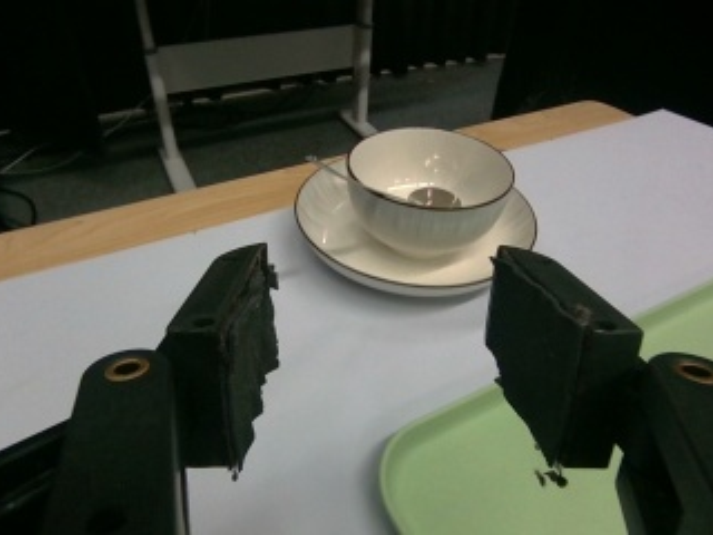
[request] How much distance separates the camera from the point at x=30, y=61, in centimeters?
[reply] 144.0 cm
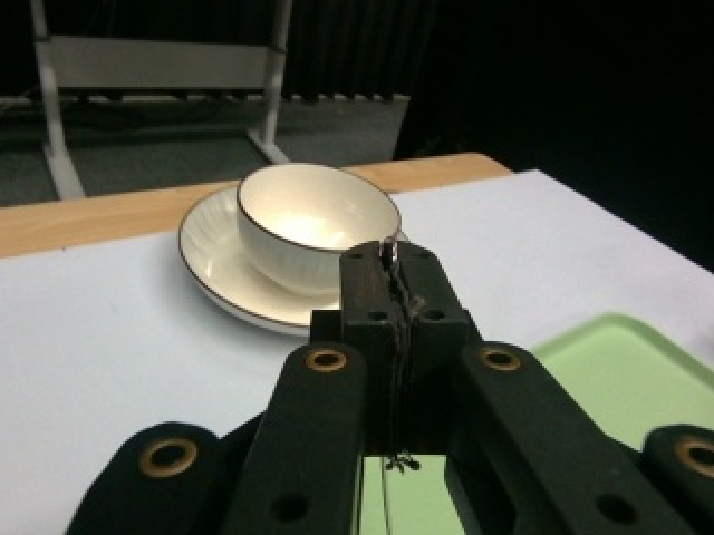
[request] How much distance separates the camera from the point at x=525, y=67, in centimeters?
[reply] 121.7 cm
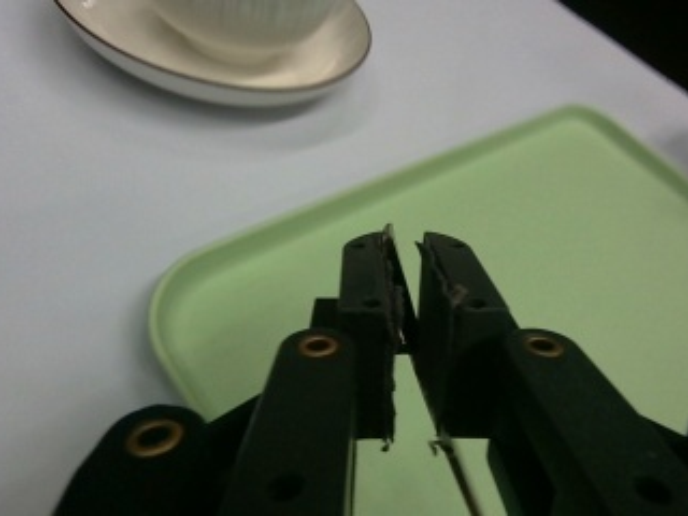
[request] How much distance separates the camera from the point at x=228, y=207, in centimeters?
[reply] 22.5 cm
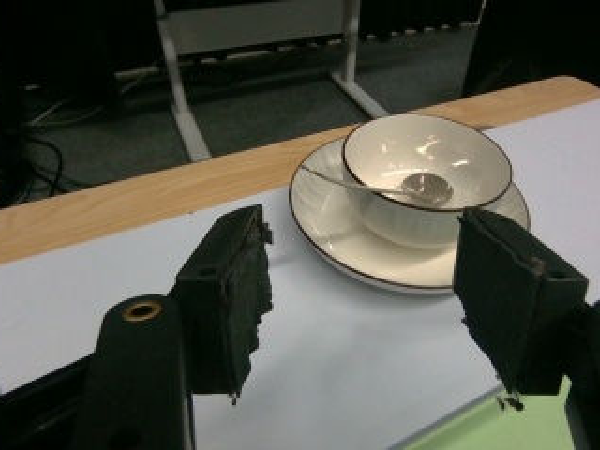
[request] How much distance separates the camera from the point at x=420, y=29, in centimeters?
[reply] 235.3 cm
